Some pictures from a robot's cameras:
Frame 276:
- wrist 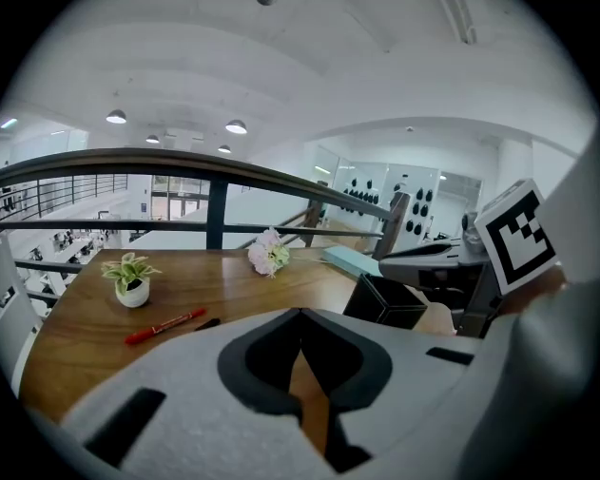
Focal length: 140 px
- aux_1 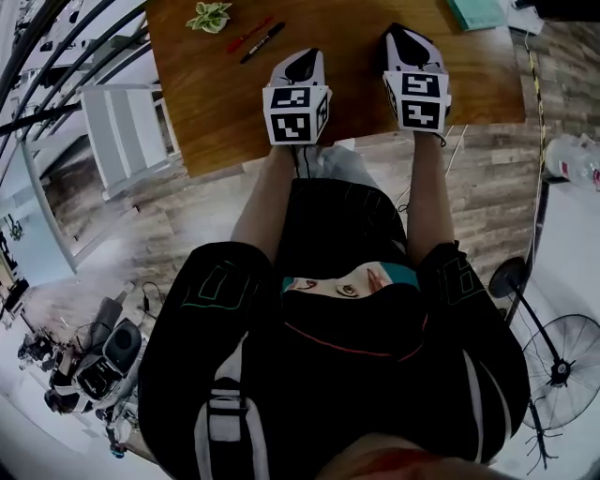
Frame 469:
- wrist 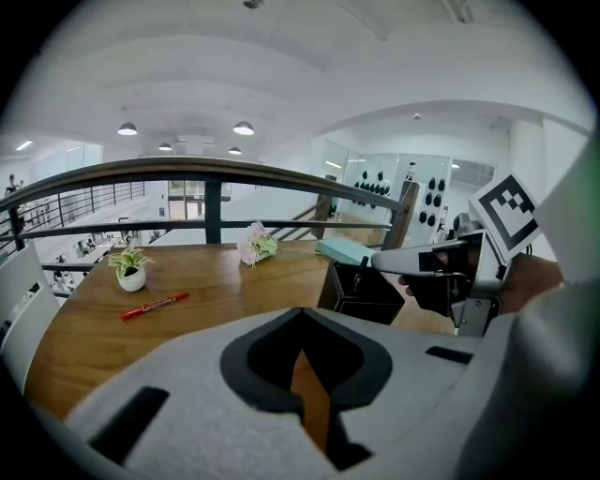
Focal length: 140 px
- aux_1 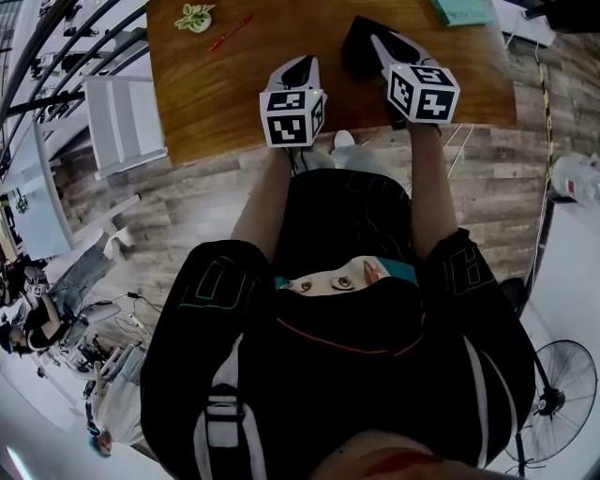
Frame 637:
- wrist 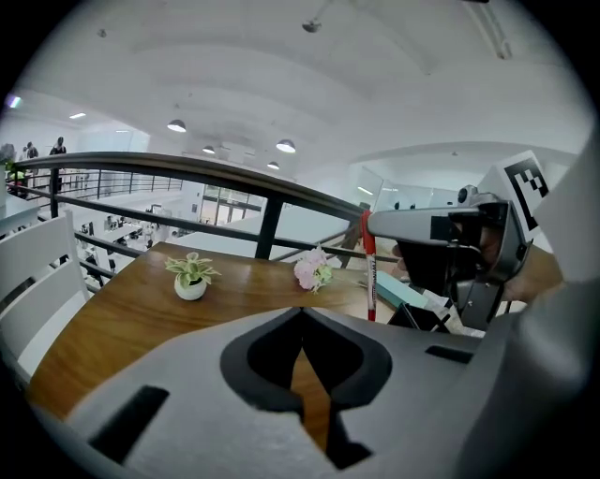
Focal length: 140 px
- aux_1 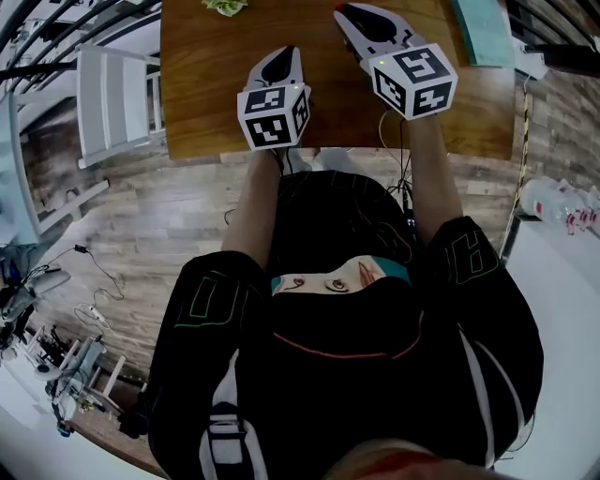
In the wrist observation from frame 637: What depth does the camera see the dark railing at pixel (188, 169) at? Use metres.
0.37

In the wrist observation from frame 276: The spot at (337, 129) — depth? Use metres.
1.97

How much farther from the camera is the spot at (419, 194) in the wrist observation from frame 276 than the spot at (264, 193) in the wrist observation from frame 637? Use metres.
2.04

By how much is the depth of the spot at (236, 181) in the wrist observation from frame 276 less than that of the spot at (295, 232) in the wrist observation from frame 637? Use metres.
1.70

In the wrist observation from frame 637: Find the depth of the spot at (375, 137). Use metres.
2.00

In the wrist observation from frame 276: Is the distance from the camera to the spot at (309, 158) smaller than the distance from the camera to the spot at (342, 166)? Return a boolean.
true

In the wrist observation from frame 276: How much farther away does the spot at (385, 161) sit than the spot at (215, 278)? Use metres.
2.70

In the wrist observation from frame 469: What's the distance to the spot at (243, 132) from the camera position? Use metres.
2.99

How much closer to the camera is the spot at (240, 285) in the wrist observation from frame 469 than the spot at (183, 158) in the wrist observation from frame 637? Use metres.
0.06

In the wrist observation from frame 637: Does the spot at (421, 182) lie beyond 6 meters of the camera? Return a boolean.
false

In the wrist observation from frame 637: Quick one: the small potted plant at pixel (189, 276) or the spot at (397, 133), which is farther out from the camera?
spot at (397, 133)

